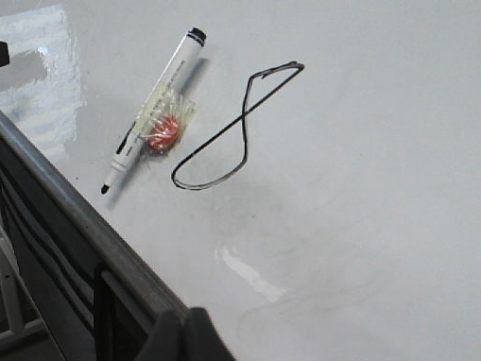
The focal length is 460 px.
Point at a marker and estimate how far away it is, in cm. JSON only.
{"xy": [181, 65], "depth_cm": 33.5}
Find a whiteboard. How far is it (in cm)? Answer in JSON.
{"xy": [331, 262], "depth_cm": 23.9}
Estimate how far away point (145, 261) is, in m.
0.32
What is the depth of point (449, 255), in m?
0.21
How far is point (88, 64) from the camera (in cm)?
46.6
